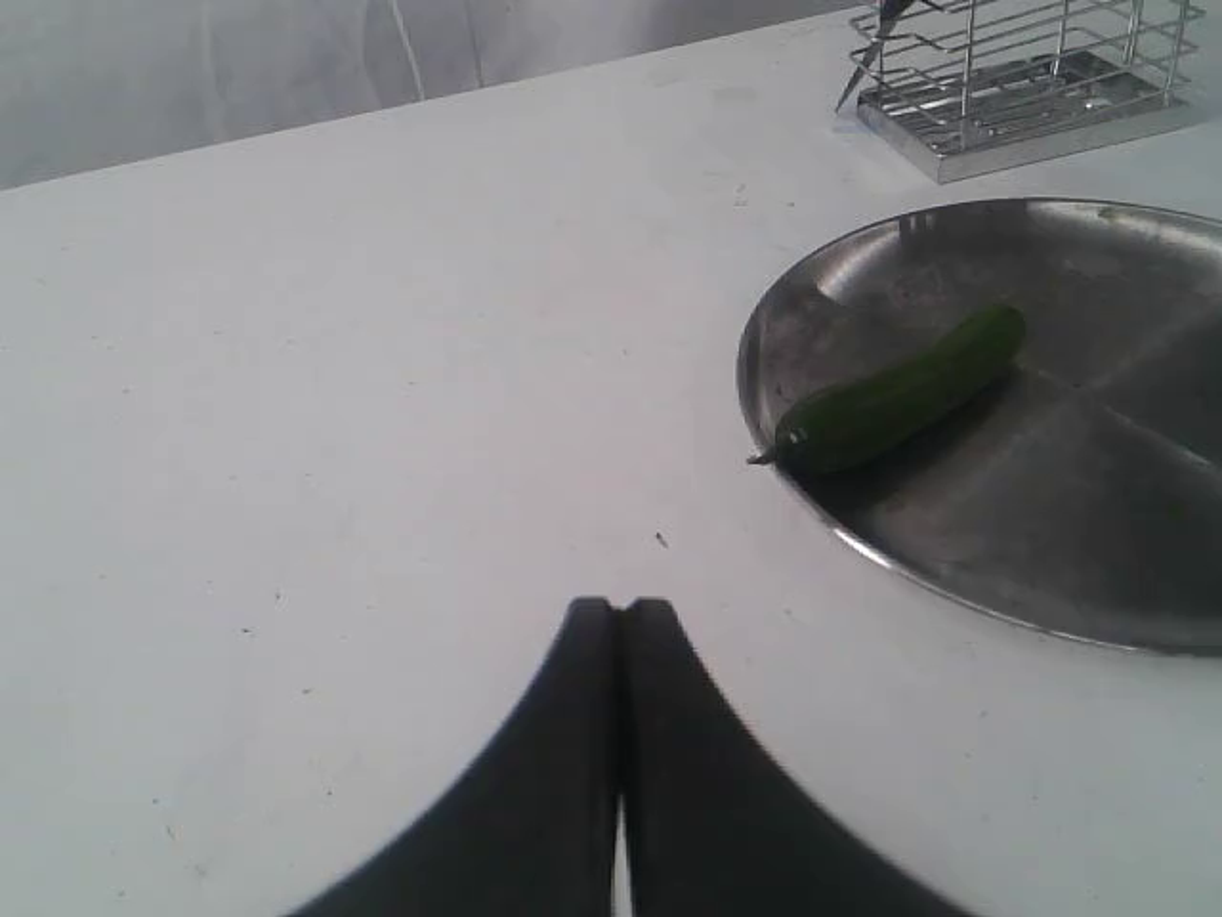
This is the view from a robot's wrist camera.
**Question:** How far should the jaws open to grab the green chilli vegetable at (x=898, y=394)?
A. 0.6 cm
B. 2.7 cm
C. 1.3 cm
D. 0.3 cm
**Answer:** B

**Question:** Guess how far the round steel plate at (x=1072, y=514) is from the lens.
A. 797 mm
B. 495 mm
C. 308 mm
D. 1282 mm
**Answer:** C

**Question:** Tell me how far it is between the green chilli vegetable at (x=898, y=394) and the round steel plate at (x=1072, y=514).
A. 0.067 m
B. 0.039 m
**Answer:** A

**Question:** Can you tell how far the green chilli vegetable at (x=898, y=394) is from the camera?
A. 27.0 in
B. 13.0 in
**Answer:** B

